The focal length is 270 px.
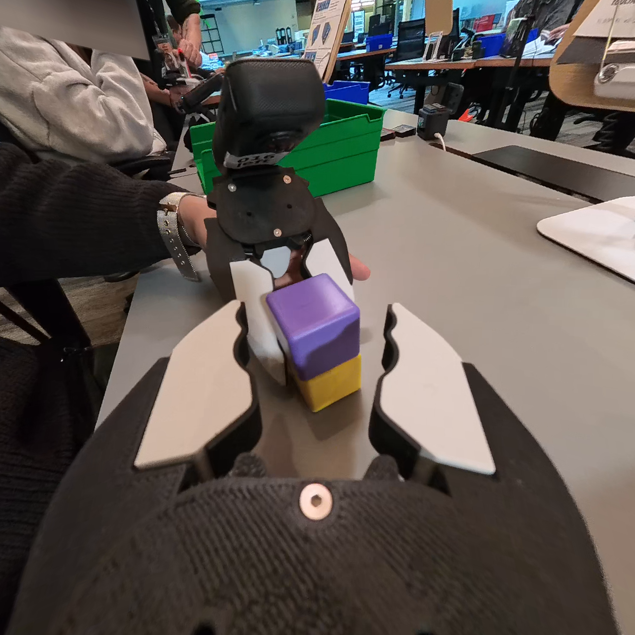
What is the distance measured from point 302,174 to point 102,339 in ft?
4.451

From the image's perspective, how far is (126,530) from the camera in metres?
0.049

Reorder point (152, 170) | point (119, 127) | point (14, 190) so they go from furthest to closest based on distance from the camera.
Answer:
point (152, 170) > point (119, 127) > point (14, 190)

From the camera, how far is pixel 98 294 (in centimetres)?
154.3

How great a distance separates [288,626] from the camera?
0.122 ft

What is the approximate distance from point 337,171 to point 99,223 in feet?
1.098

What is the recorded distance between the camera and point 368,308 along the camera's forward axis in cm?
25.6

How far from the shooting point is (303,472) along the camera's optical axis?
16.4 cm

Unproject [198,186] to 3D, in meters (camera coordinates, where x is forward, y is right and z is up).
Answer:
(0.565, -0.251, 0.279)

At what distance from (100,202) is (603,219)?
548 millimetres

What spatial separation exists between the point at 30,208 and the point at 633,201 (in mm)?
676

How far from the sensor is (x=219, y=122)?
14.5cm

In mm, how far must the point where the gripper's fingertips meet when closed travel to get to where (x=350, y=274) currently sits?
70

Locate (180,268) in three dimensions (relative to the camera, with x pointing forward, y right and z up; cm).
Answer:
(28.7, -14.7, 5.2)

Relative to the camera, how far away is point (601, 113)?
1.318 m

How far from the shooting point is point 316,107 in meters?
0.122

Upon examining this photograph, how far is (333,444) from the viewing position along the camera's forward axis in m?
0.174

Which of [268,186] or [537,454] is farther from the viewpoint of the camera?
[268,186]

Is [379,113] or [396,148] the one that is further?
[396,148]

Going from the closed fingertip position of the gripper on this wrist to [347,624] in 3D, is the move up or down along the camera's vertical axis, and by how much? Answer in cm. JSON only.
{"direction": "down", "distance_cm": 5.0}

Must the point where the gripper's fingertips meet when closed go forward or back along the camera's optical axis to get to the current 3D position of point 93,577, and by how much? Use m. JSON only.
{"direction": "back", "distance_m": 0.104}

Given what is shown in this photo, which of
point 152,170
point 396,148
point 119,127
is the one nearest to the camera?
point 396,148

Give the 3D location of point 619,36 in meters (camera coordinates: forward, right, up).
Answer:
(0.201, 0.229, 0.212)

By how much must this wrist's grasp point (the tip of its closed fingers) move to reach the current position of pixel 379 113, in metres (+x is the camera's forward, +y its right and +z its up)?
(0.266, 0.096, 0.309)

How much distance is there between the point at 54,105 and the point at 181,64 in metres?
0.789

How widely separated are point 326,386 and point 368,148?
1.362 feet

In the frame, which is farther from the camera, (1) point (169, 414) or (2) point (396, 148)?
(2) point (396, 148)
